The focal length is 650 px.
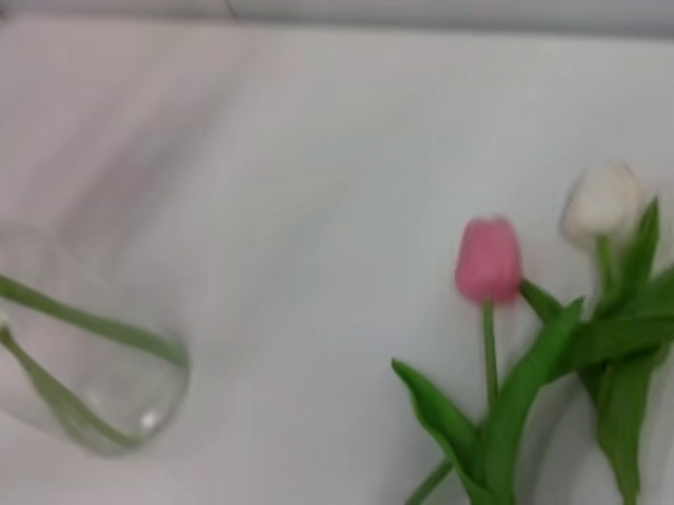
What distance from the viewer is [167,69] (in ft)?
1.70

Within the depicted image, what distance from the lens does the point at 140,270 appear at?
41.8 cm

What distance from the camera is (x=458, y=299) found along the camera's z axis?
34.6 centimetres

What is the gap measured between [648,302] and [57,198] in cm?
39.2

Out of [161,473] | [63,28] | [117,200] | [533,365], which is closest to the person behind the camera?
[533,365]

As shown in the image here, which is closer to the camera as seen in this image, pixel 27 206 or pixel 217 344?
pixel 217 344

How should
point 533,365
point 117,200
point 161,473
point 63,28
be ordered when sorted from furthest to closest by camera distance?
point 63,28
point 117,200
point 161,473
point 533,365

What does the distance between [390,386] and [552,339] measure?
0.294ft

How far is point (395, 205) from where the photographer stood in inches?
15.27

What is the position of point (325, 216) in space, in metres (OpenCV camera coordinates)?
(0.004, -0.018, 0.398)

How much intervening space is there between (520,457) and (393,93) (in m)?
0.24

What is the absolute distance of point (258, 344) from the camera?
0.37m

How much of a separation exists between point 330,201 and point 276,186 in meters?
0.04

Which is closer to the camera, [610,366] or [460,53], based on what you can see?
[610,366]

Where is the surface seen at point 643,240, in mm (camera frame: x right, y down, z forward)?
(150, -3, 306)

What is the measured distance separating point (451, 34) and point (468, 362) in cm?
23.3

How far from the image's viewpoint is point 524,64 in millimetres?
412

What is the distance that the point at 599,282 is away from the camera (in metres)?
0.32

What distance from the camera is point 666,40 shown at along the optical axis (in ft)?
1.31

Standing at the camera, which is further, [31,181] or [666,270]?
[31,181]

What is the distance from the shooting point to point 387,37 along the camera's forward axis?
1.494 feet

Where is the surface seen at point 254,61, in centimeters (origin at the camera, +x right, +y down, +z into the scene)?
(-4.9, -13.7, 48.7)

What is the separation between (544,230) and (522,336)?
0.06 m
